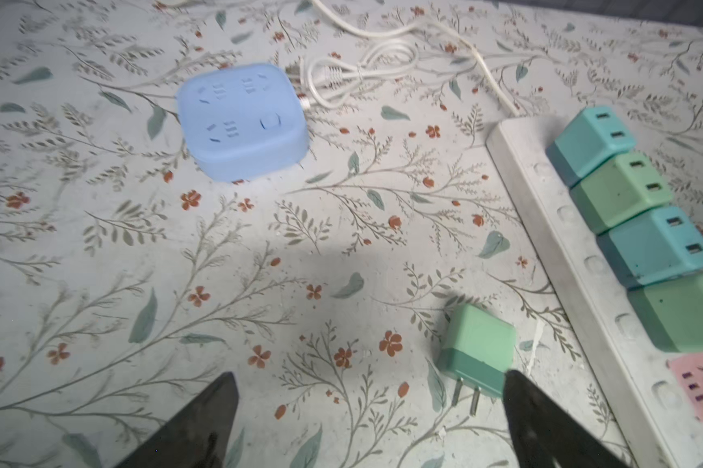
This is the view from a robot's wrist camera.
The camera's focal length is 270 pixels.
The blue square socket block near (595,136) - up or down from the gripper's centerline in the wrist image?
Up.
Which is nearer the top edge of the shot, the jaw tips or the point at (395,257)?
The point at (395,257).
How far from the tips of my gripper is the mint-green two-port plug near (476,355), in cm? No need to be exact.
~12 centimeters.
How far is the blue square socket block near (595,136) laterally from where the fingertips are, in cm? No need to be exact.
Right by 17 centimeters.
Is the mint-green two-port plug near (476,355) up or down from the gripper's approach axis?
Down.
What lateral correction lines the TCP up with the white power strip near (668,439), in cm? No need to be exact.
Right by 19 centimeters.
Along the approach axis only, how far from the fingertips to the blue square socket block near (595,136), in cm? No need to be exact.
~15 centimeters.
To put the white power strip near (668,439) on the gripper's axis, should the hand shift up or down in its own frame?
Down.
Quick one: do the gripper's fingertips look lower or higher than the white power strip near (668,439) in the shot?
Higher.
